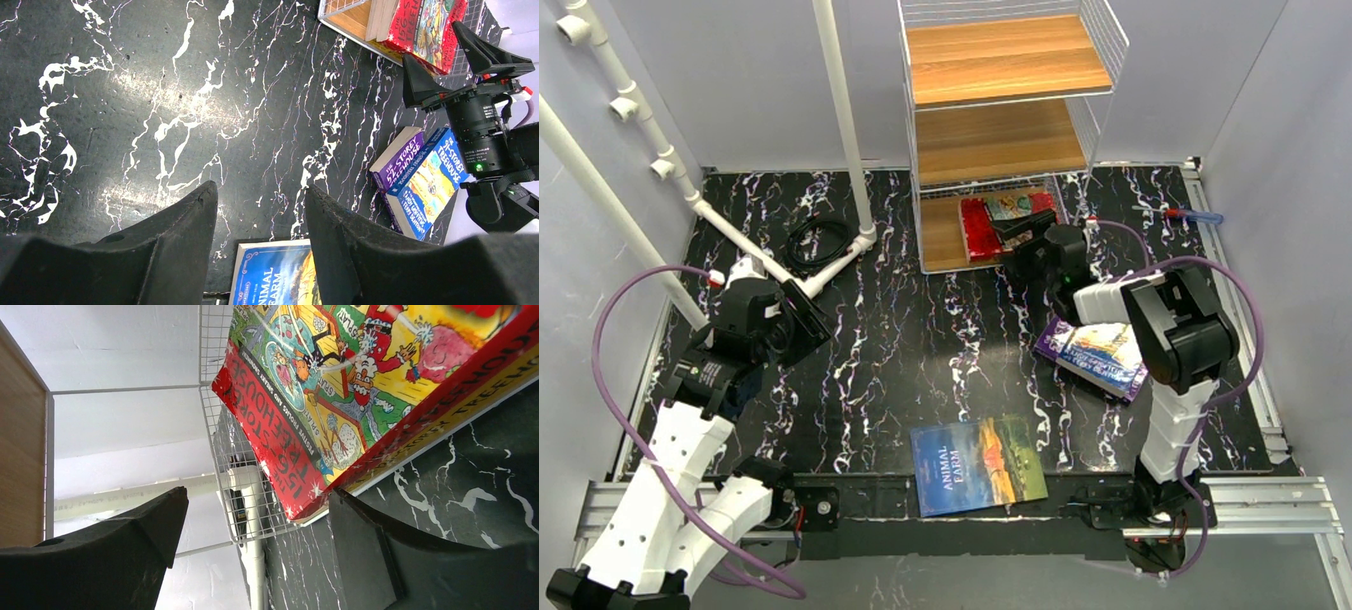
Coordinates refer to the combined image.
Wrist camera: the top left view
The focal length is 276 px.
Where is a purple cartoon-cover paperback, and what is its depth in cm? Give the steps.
Pixel: (396, 159)
Edge pixels: (386, 147), (407, 165)
Apparent span = sqrt((407 - 386)^2 + (165 - 147)^2) = 28 px
Actual span: about 5.2 cm
Distance from the camera = focal length * actual span / apparent span = 276 * 5.2 / 28 = 51.3 cm
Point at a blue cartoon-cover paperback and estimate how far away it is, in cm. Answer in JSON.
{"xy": [429, 184], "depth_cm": 52.5}
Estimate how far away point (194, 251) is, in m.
0.099
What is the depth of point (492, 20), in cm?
68.6
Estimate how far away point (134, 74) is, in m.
0.279
